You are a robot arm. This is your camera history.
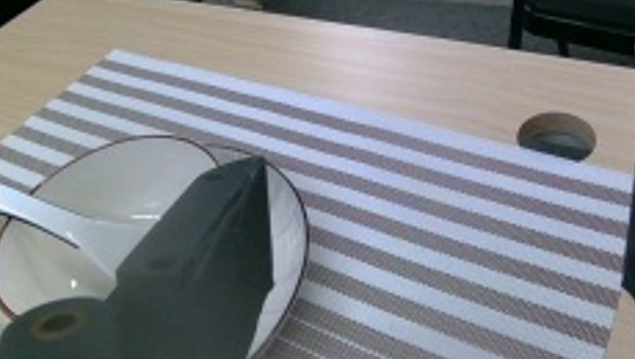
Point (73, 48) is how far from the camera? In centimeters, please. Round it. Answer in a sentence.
Its depth is about 58 centimetres.

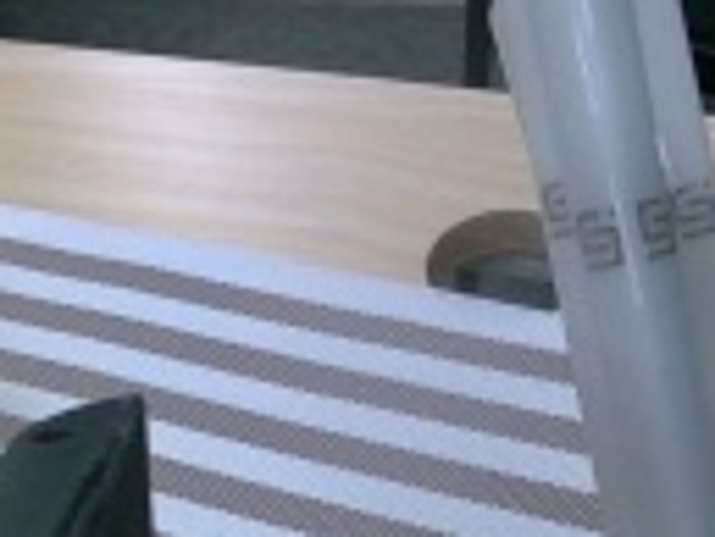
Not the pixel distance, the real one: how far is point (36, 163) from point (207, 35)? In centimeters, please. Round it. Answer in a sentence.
I get 131 centimetres.

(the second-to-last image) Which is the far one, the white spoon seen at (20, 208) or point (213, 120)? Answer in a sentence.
The farther one is point (213, 120).

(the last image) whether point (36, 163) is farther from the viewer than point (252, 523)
Yes.

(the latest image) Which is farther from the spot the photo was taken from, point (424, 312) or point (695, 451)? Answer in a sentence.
I'd go with point (424, 312).

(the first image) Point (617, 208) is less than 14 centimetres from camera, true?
No.

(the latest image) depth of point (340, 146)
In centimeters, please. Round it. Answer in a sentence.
The depth is 42 centimetres.

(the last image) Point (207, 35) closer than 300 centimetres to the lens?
Yes.

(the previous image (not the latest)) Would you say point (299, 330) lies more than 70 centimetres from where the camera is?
No.

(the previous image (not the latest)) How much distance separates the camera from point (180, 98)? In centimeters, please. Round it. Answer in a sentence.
The depth is 49 centimetres.

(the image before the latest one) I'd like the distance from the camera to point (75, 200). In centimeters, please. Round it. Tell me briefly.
Estimated at 34 centimetres.

